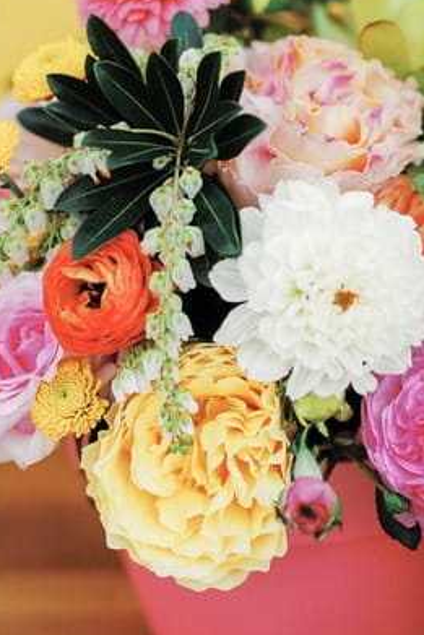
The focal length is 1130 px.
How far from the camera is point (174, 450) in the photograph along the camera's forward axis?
1.78ft

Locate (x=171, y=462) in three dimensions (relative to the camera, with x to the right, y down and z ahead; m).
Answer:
(-0.02, 0.07, 0.57)

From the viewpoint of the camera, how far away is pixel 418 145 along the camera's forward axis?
0.62 metres

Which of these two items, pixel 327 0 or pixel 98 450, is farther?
pixel 327 0

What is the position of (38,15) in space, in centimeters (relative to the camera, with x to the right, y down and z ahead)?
(-18, -31, 116)

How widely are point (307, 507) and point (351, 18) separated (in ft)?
1.21

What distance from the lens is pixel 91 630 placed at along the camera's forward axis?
2.76 ft

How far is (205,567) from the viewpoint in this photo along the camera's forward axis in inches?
22.5

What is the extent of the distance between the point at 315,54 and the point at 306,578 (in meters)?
0.31

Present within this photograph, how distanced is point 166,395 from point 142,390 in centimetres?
6

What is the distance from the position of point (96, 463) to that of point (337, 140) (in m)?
0.21

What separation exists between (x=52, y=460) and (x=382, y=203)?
0.64m

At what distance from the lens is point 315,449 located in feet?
1.97

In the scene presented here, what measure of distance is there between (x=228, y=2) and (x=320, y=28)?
106mm

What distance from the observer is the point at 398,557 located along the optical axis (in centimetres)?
68

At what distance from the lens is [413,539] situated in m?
0.59

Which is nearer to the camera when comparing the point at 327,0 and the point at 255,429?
the point at 255,429

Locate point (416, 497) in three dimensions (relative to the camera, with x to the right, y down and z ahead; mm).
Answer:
(102, 90, 569)

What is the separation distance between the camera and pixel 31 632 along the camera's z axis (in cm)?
84

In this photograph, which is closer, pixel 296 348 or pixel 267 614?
pixel 296 348

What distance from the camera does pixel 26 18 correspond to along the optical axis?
1.17 m
